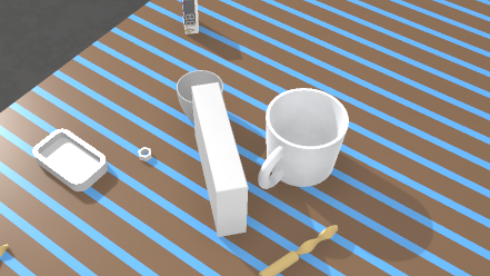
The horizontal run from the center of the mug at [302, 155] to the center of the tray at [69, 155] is 24 centimetres.
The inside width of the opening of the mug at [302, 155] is 7 centimetres.
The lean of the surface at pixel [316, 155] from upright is 4 degrees.
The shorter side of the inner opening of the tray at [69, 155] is 3 centimetres.
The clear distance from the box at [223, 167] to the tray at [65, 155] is 10 centimetres.
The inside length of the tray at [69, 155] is 6 centimetres.
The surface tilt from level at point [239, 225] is 90 degrees.
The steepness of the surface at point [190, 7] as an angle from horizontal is 90 degrees.
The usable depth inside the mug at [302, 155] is 6 centimetres.
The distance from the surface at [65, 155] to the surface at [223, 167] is 20 centimetres.
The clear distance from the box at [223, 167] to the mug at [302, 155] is 2 centimetres.
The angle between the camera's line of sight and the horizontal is 49 degrees.
